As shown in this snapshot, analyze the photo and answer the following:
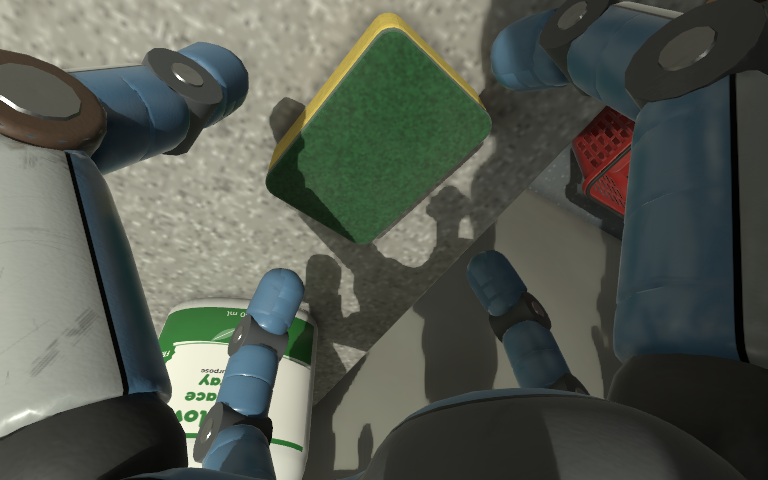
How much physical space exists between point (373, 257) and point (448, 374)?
1.148 feet

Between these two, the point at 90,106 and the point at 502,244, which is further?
the point at 502,244

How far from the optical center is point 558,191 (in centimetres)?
138.1

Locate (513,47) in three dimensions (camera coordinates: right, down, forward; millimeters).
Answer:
(38, -57, 124)

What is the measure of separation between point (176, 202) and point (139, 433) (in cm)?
21.3

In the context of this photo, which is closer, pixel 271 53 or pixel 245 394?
pixel 245 394

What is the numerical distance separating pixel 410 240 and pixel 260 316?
0.12 meters

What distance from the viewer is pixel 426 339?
59.2 cm

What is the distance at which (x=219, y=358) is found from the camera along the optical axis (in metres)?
0.25

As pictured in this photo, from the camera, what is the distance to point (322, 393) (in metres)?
0.39

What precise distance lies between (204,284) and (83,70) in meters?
0.22

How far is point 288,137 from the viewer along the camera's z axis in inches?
7.94

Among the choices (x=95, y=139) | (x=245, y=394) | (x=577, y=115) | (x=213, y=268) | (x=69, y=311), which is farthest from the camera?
(x=213, y=268)

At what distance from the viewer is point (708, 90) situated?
0.219ft

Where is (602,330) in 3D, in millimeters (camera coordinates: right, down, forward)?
(485, 201, 927)

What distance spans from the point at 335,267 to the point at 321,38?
144 millimetres

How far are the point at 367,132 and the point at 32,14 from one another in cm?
14.7

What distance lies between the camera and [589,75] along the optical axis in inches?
3.84

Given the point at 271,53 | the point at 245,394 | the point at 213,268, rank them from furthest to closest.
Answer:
1. the point at 213,268
2. the point at 271,53
3. the point at 245,394

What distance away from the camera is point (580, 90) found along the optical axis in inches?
4.61

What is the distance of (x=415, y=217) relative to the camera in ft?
0.84

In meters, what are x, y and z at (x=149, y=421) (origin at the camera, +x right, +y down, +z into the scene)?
(-0.030, 0.023, 0.053)

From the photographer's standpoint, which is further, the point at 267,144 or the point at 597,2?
the point at 267,144
